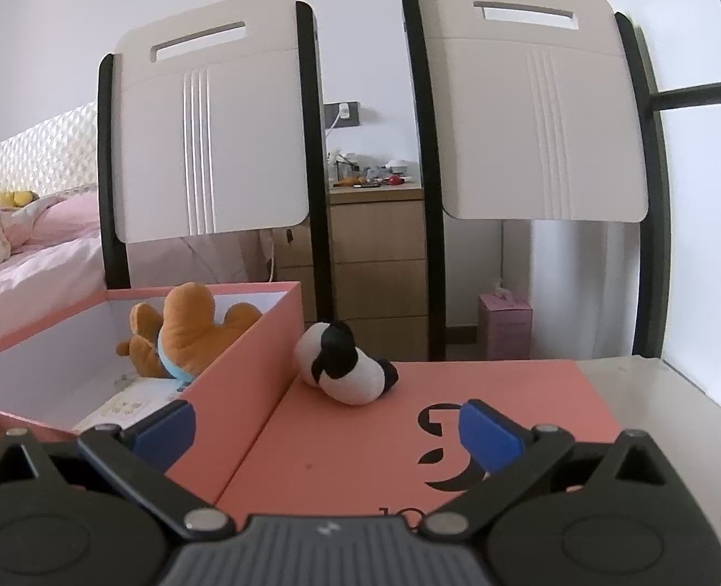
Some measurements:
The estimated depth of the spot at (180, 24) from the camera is 45 centimetres.
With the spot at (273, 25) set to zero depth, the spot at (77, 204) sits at 50 centimetres.
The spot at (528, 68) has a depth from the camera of 43 centimetres.
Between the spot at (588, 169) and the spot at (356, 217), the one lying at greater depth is the spot at (356, 217).
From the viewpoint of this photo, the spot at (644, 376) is 41 centimetres away.
